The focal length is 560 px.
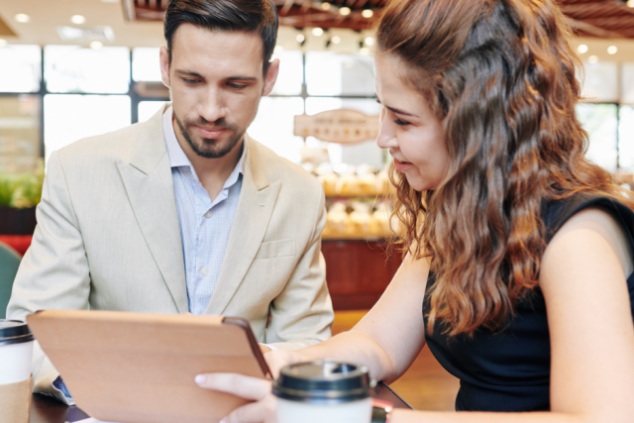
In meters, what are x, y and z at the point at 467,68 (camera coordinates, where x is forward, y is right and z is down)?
(1.00, 0.26, -0.25)

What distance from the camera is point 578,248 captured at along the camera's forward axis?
888 mm

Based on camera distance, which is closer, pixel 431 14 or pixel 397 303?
pixel 431 14

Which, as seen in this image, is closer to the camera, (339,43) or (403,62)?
(403,62)

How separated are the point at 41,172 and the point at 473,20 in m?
5.03

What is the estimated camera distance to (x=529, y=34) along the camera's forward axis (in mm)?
986

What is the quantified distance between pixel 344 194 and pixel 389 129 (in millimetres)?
4576

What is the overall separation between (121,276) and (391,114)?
0.88 m

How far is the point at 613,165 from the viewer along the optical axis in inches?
407

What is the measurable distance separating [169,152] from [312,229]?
0.48 meters

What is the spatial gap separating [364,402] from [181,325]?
245 mm

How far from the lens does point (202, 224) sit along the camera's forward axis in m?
1.64

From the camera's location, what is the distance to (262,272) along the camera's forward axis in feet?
5.33

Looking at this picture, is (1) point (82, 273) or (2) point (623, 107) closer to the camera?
(1) point (82, 273)

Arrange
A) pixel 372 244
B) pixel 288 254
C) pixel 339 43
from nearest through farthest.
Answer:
pixel 288 254
pixel 372 244
pixel 339 43

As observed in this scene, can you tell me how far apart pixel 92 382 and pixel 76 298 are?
73cm

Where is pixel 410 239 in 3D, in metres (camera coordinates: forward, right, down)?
(1.38, 0.23, 0.07)

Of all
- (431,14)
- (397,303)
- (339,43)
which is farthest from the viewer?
(339,43)

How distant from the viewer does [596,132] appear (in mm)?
10242

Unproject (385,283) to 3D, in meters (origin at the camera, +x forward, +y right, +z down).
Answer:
(6.00, 0.73, 0.77)

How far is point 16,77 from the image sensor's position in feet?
29.1

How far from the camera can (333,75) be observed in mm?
9484

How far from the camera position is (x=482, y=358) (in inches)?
41.9
